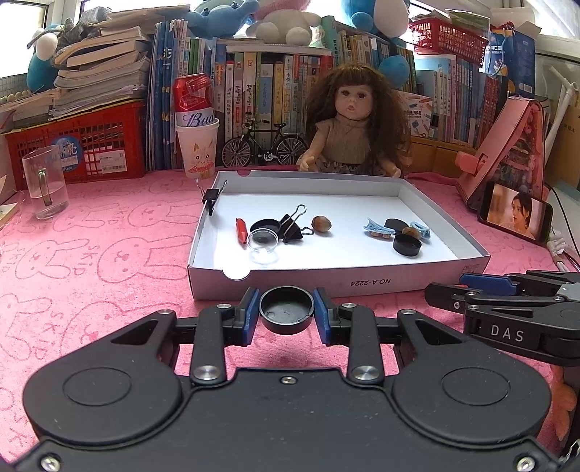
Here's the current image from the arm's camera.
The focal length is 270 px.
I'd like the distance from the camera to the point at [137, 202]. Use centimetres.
36.1 centimetres.
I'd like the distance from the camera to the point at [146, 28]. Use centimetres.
36.2 centimetres.
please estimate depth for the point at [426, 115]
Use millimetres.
519 millimetres.
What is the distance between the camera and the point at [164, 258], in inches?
9.9 inches.
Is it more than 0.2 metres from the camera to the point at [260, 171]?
Yes.
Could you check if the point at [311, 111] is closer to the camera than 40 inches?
Yes.
